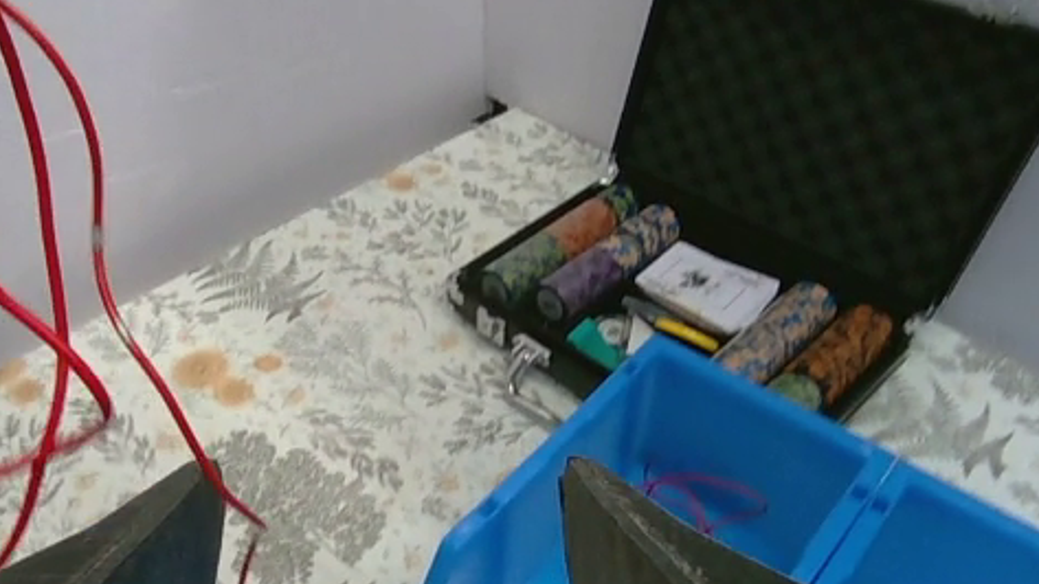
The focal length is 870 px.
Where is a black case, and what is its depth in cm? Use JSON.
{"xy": [833, 128], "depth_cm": 64.8}
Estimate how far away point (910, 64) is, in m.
0.593
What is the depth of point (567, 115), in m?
0.921
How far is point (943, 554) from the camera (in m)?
0.461
